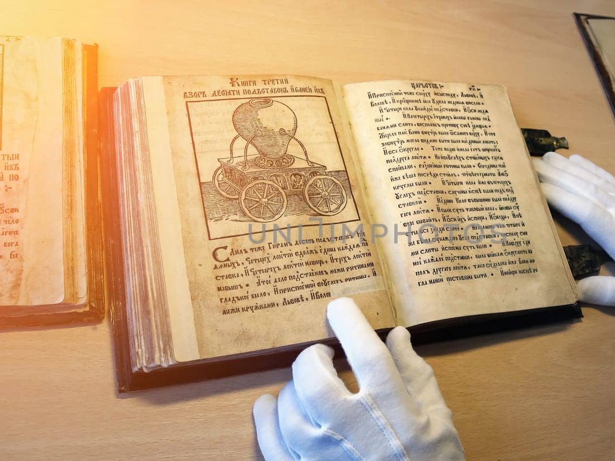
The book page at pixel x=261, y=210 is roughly 0.202 meters across.
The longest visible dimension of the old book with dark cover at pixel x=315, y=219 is 0.337 meters.
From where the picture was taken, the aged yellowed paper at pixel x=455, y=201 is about 0.510 meters away.
